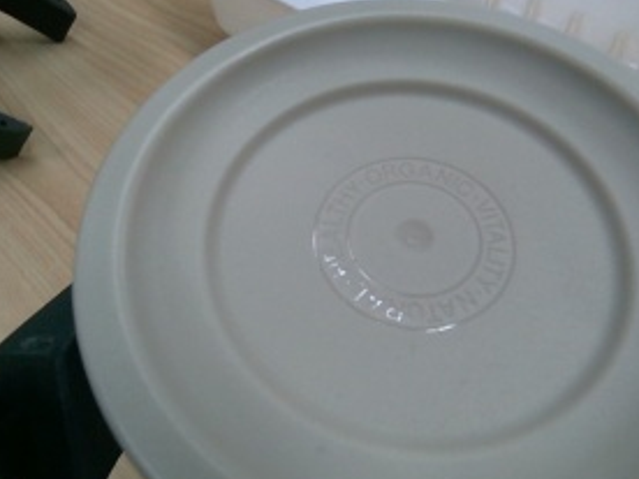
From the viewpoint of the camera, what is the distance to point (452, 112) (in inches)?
3.46

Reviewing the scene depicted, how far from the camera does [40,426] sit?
2.56 inches

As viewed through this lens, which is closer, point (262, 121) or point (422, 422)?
point (422, 422)

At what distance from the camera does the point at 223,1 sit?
0.253 metres

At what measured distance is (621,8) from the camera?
0.239 meters

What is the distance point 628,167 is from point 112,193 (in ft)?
0.262

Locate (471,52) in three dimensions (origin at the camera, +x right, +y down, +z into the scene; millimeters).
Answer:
(27, -34, 89)

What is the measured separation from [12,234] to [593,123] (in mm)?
220

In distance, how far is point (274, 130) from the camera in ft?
0.282

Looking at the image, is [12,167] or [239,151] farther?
[12,167]

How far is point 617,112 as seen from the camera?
0.081 m

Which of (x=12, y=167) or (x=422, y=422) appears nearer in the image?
(x=422, y=422)

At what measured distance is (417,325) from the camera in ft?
0.238

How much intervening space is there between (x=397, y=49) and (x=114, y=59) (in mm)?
240

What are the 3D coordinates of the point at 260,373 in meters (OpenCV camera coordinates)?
(-0.008, 0.018, 0.067)

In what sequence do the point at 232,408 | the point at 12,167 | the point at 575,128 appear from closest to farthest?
1. the point at 232,408
2. the point at 575,128
3. the point at 12,167

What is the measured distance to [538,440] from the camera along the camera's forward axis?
0.062 meters

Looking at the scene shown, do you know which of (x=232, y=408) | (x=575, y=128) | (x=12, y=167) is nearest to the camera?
(x=232, y=408)

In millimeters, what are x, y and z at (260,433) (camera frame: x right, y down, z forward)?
(-7, 24, 61)

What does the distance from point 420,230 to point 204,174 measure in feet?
0.116

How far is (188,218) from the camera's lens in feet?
0.254
